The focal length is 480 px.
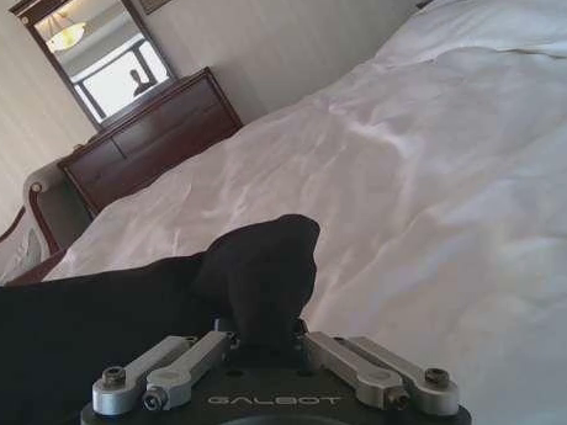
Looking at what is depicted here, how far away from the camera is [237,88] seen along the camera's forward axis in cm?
341.8

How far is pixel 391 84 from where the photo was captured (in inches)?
41.84

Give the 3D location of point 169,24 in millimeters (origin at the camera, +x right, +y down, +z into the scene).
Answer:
(-780, -1290, 3241)

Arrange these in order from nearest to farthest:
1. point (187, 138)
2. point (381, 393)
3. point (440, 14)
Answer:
point (381, 393) < point (440, 14) < point (187, 138)

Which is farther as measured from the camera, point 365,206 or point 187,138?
point 187,138

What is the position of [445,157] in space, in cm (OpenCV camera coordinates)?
(17.9, -6.2, 55.9)

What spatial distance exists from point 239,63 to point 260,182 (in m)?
2.721

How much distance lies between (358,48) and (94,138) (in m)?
1.898

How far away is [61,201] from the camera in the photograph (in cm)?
302.0

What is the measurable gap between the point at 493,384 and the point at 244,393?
213 millimetres

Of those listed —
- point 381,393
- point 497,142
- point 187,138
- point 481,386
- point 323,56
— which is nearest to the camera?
point 381,393

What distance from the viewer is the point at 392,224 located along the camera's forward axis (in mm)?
509

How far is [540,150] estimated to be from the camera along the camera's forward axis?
445mm

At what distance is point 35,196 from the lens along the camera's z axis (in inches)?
108.23

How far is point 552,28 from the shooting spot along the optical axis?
673mm

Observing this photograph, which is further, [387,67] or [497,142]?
[387,67]

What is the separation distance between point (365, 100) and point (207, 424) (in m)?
1.008

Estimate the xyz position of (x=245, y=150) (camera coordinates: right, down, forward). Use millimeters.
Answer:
(-97, -156, 1227)

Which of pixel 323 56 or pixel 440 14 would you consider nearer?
pixel 440 14

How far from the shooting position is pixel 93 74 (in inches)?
127.62

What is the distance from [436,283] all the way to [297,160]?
1.713 ft

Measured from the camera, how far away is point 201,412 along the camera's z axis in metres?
0.117

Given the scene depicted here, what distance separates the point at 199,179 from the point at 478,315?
3.047 ft
